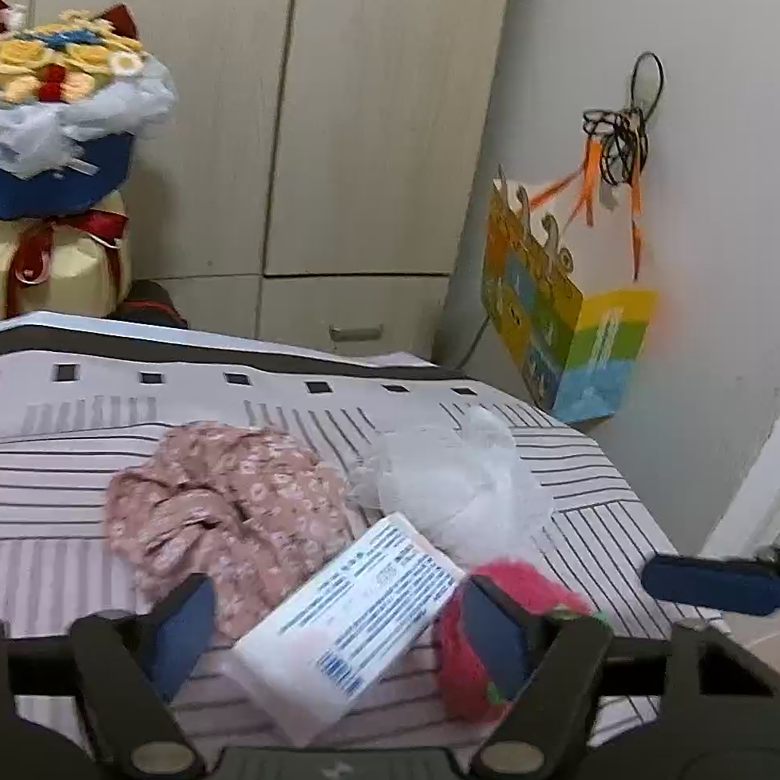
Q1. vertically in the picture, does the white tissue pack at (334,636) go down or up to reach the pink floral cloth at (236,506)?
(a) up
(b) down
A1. (a) up

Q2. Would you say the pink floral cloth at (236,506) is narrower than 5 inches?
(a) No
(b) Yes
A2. (b) Yes

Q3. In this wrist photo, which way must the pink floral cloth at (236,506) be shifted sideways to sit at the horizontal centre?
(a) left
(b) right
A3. (b) right

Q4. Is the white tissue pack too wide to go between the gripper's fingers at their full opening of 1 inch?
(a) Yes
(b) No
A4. (a) Yes

